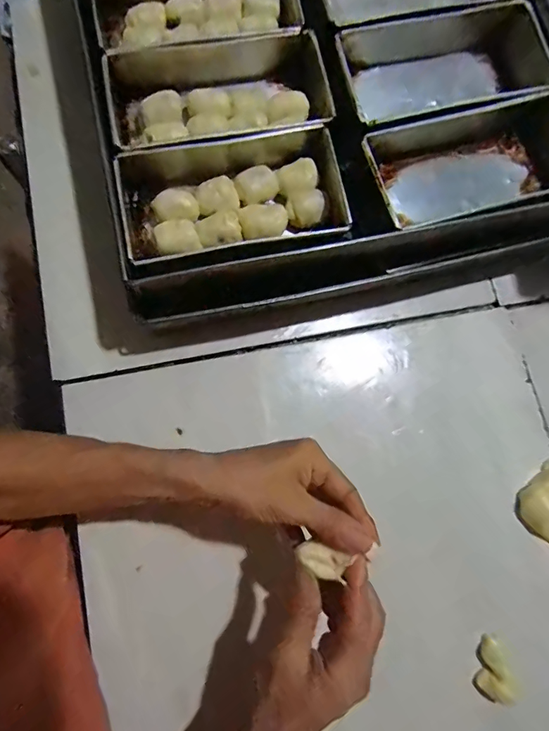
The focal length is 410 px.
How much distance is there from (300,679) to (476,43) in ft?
2.018

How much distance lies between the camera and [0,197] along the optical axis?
14.68 inches

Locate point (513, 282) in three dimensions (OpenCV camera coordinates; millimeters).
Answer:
(260, -94, 504)

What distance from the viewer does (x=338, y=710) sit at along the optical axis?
28.7 cm

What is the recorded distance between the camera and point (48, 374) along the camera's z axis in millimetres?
412

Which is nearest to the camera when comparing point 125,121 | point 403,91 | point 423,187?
point 125,121

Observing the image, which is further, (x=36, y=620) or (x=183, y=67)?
(x=183, y=67)

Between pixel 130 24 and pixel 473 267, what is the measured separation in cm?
44.8

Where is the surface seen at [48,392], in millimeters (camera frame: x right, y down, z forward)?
(-245, 29, 409)

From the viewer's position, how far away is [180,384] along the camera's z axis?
43.5 centimetres

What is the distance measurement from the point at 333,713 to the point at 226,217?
400 millimetres

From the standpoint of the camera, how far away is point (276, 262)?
1.177 feet

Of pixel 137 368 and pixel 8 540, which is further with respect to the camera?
pixel 137 368

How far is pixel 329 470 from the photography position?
1.035 ft

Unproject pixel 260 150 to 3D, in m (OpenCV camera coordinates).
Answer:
(-0.020, -0.209, 0.403)

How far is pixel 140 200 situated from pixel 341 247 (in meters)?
0.201

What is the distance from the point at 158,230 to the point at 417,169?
0.272 m

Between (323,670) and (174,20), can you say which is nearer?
(323,670)

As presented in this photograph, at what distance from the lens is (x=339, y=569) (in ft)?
1.011

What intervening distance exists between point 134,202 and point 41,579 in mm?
368

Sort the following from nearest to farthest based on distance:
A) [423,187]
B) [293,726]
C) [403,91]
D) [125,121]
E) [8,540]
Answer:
[293,726] < [8,540] < [125,121] < [423,187] < [403,91]

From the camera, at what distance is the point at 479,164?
45.7cm

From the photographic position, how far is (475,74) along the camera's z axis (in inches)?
19.11
